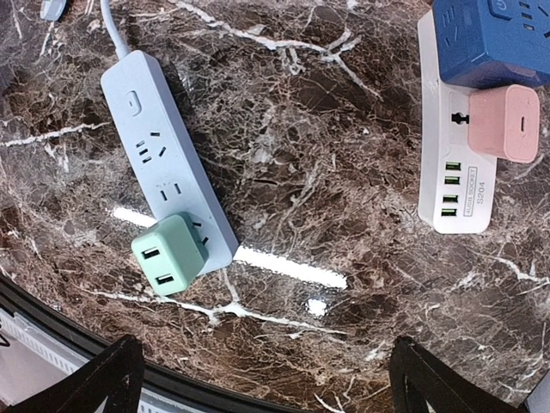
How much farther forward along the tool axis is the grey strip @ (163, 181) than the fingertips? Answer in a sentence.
The along-axis distance from the fingertips to the grey strip @ (163, 181) works out to 125 millimetres.
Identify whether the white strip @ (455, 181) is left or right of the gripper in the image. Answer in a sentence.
To center on the white strip @ (455, 181), the arm must translate right.
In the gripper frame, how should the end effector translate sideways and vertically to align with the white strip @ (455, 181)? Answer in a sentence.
The sideways and vertical offset from the gripper's axis to the white strip @ (455, 181) is 126 millimetres to the right and 30 millimetres up.
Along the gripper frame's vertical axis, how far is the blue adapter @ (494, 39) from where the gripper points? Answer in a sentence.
For the arm to point straight at the blue adapter @ (494, 39), its up/down shift in the gripper's frame is 117 millimetres up.
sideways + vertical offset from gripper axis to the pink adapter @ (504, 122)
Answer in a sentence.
The end effector points straight at the pink adapter @ (504, 122) after shifting 126 millimetres to the right and 77 millimetres up.
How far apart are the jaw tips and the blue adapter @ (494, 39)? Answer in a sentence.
From the end effector fingertips to the blue adapter @ (494, 39) it is 167 millimetres.
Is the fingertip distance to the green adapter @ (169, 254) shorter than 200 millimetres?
yes
